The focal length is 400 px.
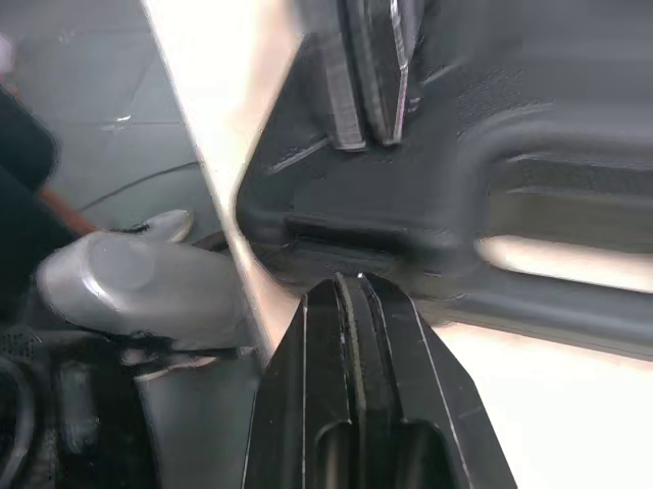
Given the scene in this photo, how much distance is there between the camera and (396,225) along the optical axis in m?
0.097

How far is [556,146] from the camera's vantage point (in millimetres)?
100

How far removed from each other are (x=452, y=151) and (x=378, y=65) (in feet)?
0.090

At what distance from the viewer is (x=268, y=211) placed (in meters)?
0.112

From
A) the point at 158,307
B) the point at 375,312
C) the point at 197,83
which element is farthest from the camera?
the point at 158,307

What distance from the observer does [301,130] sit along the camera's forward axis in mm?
116

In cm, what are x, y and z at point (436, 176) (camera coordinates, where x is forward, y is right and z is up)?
(9.8, 2.7, 1.7)

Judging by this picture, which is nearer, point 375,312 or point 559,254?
point 375,312

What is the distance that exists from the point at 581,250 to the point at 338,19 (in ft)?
0.333

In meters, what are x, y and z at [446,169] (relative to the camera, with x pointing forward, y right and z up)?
(0.098, 0.029, 0.019)

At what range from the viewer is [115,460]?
0.826 feet

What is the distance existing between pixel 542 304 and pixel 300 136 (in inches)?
3.20

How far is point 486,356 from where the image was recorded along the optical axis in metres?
0.129

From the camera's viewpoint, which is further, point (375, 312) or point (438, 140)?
point (438, 140)

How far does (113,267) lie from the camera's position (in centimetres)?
32.2

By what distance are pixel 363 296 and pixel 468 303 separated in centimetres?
4.5

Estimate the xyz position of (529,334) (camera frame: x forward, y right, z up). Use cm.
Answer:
(11.5, 5.8, -2.6)

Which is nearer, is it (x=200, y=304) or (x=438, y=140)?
(x=438, y=140)

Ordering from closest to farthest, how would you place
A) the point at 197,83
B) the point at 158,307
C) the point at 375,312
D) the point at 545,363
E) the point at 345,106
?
1. the point at 375,312
2. the point at 345,106
3. the point at 545,363
4. the point at 197,83
5. the point at 158,307

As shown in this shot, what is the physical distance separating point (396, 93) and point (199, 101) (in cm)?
14.6

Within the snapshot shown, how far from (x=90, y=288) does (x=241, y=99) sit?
199mm

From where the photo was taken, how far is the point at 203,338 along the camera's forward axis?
1.318 feet

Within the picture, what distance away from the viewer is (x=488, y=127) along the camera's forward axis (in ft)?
0.328
